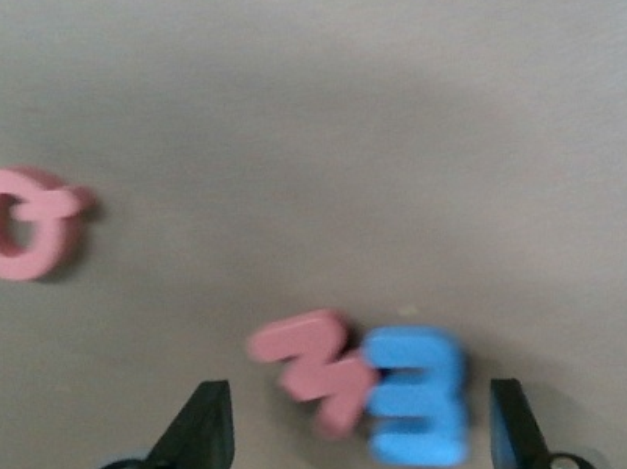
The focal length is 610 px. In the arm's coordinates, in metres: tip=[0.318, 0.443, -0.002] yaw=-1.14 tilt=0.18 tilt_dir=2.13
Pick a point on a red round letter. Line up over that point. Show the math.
Red round letter: pixel (14, 224)
Spot straight below the gripper: (360, 400)
Gap right in the image: about -0.105 m
Gap up in the image: about 0.045 m
Image right, in the arm's axes = (cos(yaw), sin(yaw)) = (cos(-1.14), sin(-1.14)) = (0.418, -0.909)
Image up, in the arm's axes = (-sin(yaw), cos(yaw)) = (0.909, 0.418)
Move = gap right * image right + gap up * image up = -0.105 * (0.418, -0.909) + 0.045 * (0.909, 0.418) = (-0.003, 0.114) m
Goal = tip + move = (0.318, 0.443) + (-0.003, 0.114) = (0.315, 0.557) m
Distance to move = sqrt((-0.003)^2 + 0.114^2) = 0.114 m
Lined up before the move (within 0.02 m)? 0.114 >= 0.02, so no
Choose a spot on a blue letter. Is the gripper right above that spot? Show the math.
Blue letter: pixel (415, 397)
Spot straight below the gripper: (360, 400)
Gap right in the image: about 0.016 m
Gap up in the image: about 0.004 m
Image right, in the arm's axes = (cos(yaw), sin(yaw)) = (cos(-1.14), sin(-1.14)) = (0.418, -0.909)
Image up, in the arm's axes = (-sin(yaw), cos(yaw)) = (0.909, 0.418)
Move = gap right * image right + gap up * image up = 0.016 * (0.418, -0.909) + 0.004 * (0.909, 0.418) = (0.010, -0.013) m
Goal = tip + move = (0.318, 0.443) + (0.010, -0.013) = (0.328, 0.430) m
Distance to move = sqrt(0.010^2 + (-0.013)^2) = 0.016 m
Lined up (within 0.02 m)? 0.016 < 0.02, so yes
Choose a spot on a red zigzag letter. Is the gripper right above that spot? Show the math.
Red zigzag letter: pixel (318, 369)
Spot straight below the gripper: (360, 400)
Gap right in the image: about -0.010 m
Gap up in the image: about 0.009 m
Image right, in the arm's axes = (cos(yaw), sin(yaw)) = (cos(-1.14), sin(-1.14)) = (0.418, -0.909)
Image up, in the arm's axes = (-sin(yaw), cos(yaw)) = (0.909, 0.418)
Move = gap right * image right + gap up * image up = -0.010 * (0.418, -0.909) + 0.009 * (0.909, 0.418) = (0.004, 0.013) m
Goal = tip + move = (0.318, 0.443) + (0.004, 0.013) = (0.322, 0.456) m
Distance to move = sqrt(0.004^2 + 0.013^2) = 0.014 m
Lined up (within 0.02 m)? 0.014 < 0.02, so yes
